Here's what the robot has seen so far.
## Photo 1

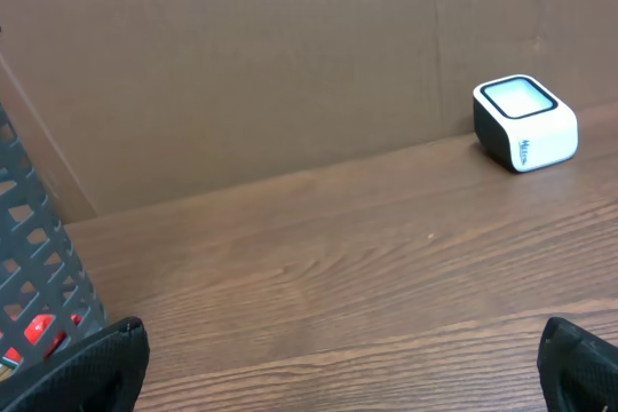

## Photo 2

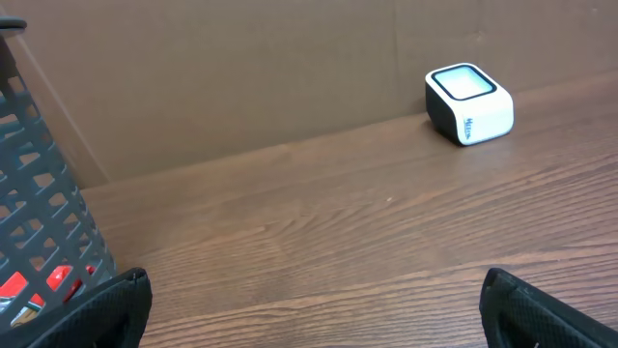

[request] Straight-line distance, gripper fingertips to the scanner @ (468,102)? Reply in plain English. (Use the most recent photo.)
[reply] That's about 43.6 cm.
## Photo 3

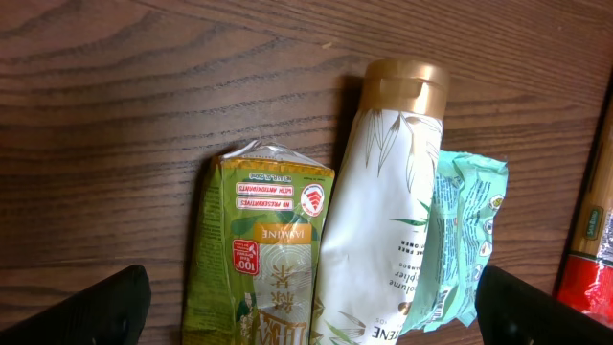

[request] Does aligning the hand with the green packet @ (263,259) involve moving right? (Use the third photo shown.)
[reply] no
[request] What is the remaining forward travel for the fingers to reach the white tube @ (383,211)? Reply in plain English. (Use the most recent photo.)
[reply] 6.6 cm forward.
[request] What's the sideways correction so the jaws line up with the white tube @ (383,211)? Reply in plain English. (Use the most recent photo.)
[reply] 4.0 cm right, roughly.
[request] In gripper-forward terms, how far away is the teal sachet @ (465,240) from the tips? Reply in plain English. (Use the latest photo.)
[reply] 9.6 cm forward.
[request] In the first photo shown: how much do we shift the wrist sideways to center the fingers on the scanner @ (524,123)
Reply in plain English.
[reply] About 22.3 cm right, I think.
